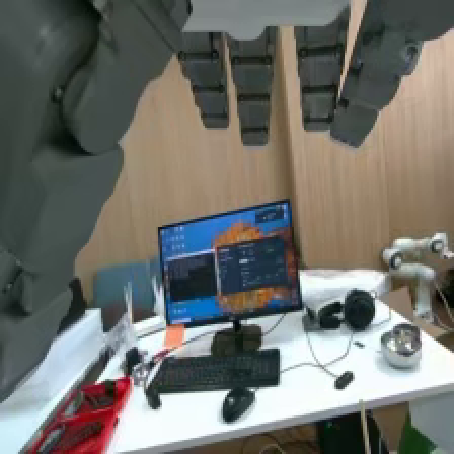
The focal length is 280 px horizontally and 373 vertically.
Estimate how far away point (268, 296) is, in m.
1.08
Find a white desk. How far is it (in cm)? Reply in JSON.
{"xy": [303, 406], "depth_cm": 75.0}
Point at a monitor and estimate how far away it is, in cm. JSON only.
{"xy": [236, 262], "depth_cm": 110.2}
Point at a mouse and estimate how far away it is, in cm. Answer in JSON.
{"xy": [238, 404], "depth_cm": 76.2}
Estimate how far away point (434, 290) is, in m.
2.77
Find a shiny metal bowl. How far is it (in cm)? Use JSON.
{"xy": [402, 347], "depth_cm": 81.0}
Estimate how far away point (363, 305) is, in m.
1.02
